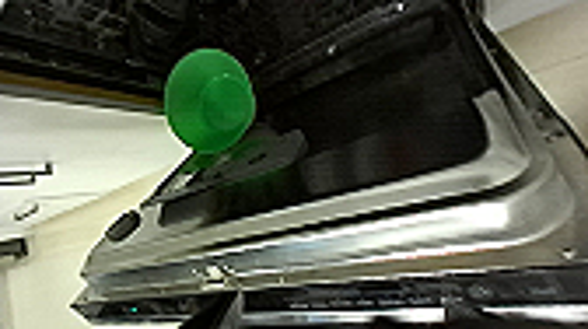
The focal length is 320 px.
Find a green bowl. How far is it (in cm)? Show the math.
Position in the image: (211, 99)
Endpoints: (210, 50), (210, 152)
Apparent size = 152 − 50 = 102 px
Real size ≈ 15.0 cm
Distance from the camera = focal length × real size / apparent size = 320 × 15.0 / 102 = 47.1 cm
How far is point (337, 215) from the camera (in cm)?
22.9
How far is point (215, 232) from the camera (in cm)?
29.3
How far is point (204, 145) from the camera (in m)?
0.470
